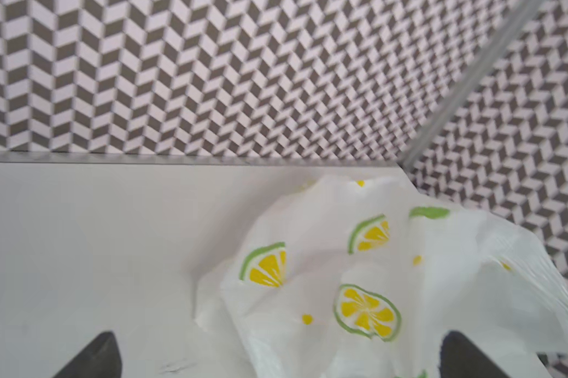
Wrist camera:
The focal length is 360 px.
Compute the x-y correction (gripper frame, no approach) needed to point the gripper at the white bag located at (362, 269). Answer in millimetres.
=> 103 millimeters to the right; 201 millimeters down.
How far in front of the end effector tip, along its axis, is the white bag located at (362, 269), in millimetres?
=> 225 millimeters.
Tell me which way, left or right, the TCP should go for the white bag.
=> Right.
